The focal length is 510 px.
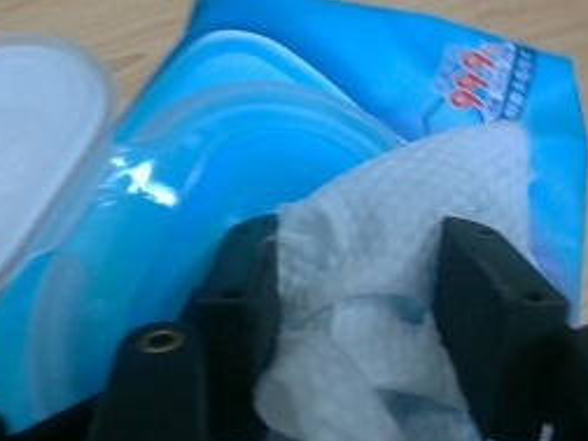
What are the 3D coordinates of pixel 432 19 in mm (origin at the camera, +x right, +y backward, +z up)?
(41, -149, 59)

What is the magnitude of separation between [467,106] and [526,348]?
0.08 metres

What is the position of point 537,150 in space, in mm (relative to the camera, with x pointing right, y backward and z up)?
(62, -127, 18)

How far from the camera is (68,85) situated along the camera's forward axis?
0.725ft

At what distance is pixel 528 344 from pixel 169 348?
0.05m

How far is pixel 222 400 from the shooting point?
75mm

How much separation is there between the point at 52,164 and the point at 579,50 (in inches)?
9.38

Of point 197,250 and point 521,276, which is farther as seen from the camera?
point 197,250

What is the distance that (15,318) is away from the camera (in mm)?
107

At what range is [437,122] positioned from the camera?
0.13m

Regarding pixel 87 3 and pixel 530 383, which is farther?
pixel 87 3

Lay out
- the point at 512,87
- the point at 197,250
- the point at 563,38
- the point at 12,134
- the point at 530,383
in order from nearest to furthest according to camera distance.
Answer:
the point at 530,383 < the point at 197,250 < the point at 512,87 < the point at 12,134 < the point at 563,38

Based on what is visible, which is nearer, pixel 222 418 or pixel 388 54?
pixel 222 418

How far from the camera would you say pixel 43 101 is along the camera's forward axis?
216 millimetres

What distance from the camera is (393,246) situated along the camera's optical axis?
0.10m

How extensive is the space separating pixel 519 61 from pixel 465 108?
23 millimetres

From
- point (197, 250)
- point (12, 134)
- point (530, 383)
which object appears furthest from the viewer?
point (12, 134)

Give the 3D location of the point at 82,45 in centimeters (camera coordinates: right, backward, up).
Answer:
(-9.5, -23.4, 7.9)

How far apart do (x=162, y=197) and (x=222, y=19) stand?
0.06 metres

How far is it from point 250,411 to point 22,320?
57 mm

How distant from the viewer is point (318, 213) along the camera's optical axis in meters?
0.10

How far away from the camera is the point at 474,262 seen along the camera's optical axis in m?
0.08

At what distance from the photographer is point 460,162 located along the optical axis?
103 mm
